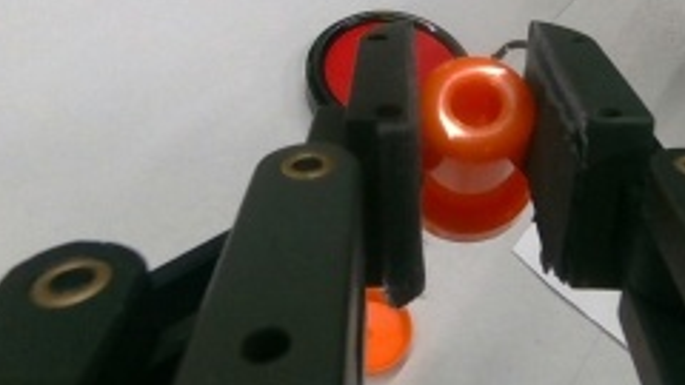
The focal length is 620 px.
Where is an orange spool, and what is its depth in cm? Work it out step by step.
Position in the image: (475, 98)
Endpoints: (478, 58), (478, 238)
Size in the image = 238 - 58 = 180 px
Actual size ≈ 3.1 cm
Distance = focal length · actual size / size in the image = 620 · 3.1 / 180 = 10.7 cm
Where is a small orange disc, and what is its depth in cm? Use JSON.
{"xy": [395, 340], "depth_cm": 19.1}
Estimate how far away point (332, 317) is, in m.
0.054
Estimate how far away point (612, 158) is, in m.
0.080
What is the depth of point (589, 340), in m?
0.210
